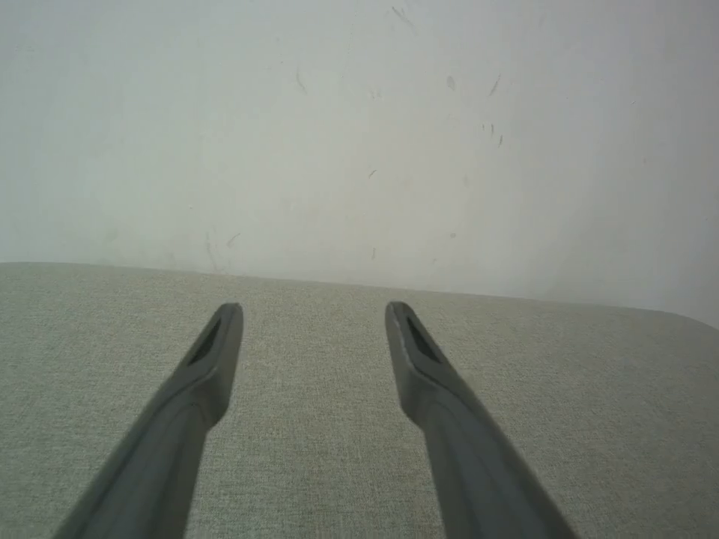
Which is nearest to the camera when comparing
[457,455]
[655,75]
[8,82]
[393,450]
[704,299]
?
[457,455]

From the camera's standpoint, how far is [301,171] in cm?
52.9

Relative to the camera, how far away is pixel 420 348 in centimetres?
8.7

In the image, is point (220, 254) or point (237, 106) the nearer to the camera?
point (237, 106)

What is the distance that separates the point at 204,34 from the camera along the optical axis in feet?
1.405

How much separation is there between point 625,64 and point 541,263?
0.316 m

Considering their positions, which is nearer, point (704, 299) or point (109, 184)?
point (109, 184)

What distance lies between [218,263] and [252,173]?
163 millimetres

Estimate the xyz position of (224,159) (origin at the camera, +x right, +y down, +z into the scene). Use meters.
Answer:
(-0.192, -0.155, 0.504)

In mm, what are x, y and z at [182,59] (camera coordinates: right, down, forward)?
(-223, -266, 437)

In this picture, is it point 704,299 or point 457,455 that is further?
point 704,299

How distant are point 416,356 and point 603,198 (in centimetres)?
67.0

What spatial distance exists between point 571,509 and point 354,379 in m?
0.159

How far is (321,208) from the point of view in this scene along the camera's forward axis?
22.10 inches

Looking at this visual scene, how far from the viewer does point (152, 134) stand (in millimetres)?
474

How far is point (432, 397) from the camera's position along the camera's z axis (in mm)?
74

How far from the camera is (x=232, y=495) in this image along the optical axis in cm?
20.0

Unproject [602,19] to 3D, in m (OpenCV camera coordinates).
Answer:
(0.318, -0.329, 0.486)

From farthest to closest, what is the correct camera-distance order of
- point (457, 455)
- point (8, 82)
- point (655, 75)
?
point (655, 75)
point (8, 82)
point (457, 455)

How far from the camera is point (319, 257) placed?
0.602 meters

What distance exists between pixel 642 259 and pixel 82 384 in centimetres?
83.4

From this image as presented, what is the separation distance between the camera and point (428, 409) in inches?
2.93

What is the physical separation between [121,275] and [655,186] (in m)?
0.794
